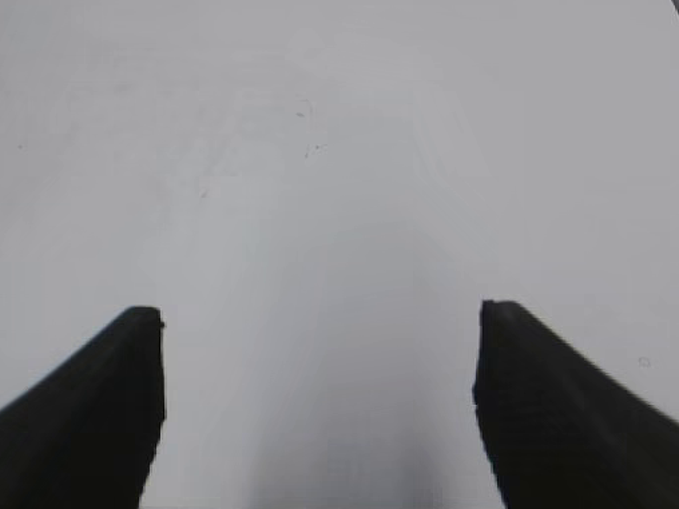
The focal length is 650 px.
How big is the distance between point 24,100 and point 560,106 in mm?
386

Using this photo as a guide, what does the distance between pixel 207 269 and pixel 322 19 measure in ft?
0.806

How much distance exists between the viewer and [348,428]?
34.8cm

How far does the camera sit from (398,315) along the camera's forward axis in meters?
0.383

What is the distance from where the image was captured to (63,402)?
86mm

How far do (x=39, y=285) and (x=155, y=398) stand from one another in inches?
11.92

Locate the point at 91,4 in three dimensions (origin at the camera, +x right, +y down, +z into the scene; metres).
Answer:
(-0.198, -0.200, 0.515)

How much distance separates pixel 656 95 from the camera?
0.493 metres

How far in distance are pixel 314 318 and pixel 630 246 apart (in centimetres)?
20.5

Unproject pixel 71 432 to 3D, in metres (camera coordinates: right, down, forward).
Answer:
(-0.033, 0.022, 0.082)

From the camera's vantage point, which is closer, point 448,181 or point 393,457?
point 393,457

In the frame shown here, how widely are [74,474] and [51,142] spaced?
404 mm

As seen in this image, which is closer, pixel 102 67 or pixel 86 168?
pixel 86 168

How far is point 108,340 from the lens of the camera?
10.2 cm

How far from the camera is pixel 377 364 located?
36.7 centimetres

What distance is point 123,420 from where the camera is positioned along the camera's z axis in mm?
99

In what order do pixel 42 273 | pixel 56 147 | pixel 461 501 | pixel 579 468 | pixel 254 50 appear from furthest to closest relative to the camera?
pixel 254 50 > pixel 56 147 > pixel 42 273 > pixel 461 501 > pixel 579 468

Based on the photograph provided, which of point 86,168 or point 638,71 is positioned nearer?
point 86,168

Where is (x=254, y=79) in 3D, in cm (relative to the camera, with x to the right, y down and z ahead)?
(-6.3, -13.0, 48.0)

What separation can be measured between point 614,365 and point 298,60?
0.303 metres

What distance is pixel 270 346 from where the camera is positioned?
0.369 meters

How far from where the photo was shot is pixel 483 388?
121 mm

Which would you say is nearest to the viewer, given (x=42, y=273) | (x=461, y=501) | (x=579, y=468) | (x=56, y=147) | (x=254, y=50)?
(x=579, y=468)
